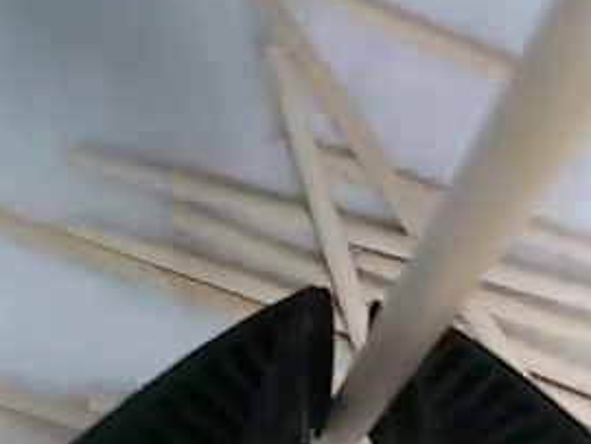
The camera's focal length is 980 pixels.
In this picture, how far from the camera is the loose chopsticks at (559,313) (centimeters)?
22.3cm
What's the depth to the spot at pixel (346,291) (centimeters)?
23.4cm
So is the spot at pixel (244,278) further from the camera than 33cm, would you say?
no
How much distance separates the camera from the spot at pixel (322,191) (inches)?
9.3in
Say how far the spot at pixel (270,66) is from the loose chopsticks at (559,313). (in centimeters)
8.9cm
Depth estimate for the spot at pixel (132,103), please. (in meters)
0.246m
